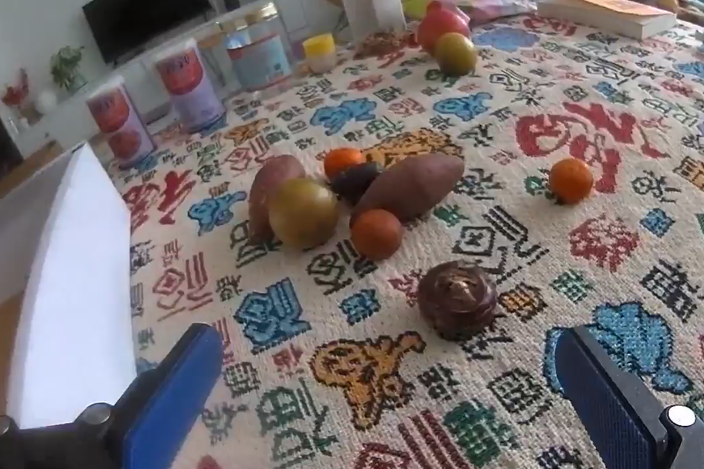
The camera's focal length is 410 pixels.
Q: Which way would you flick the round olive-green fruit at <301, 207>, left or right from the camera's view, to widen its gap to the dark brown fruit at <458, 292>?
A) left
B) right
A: A
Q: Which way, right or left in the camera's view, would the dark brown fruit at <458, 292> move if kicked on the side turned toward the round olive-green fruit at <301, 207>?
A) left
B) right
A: B
